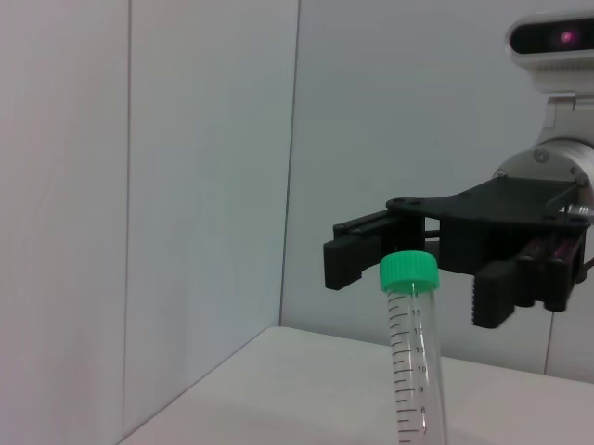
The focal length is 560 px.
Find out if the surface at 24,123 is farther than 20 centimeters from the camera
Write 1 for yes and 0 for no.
1
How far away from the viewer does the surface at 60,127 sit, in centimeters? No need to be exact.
That's 42 centimeters.
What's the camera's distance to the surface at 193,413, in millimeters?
The surface at 193,413 sits about 603 millimeters away.
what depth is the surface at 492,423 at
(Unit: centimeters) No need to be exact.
I'd estimate 63 centimeters.
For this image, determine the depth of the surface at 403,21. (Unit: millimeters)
Maybe 787 millimeters.
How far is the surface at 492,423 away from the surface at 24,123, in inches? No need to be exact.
That's roughly 22 inches.
